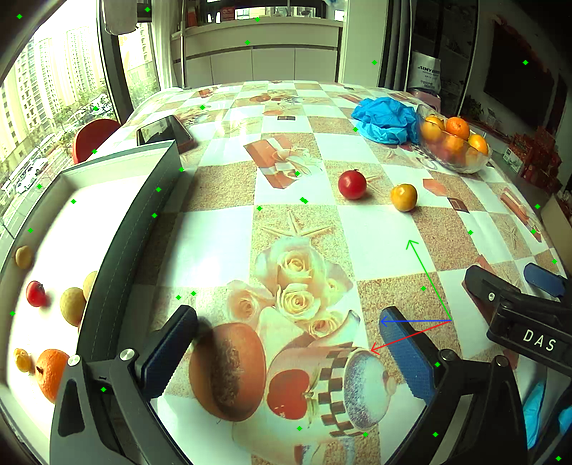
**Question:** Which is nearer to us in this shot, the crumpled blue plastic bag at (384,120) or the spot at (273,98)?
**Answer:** The crumpled blue plastic bag at (384,120).

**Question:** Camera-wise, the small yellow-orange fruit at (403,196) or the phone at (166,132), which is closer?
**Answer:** The small yellow-orange fruit.

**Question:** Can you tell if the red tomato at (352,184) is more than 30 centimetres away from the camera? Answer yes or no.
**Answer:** No.

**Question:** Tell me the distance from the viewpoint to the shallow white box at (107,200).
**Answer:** 16.9 centimetres.

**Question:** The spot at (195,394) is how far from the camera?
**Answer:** 8.5 centimetres.

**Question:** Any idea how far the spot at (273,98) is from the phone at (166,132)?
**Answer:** 21.0 centimetres.

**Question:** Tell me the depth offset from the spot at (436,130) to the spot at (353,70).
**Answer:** 88.0 centimetres.

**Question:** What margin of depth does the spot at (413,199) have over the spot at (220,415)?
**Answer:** 7.1 centimetres.

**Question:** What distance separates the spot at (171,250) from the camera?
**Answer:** 13.8 centimetres.

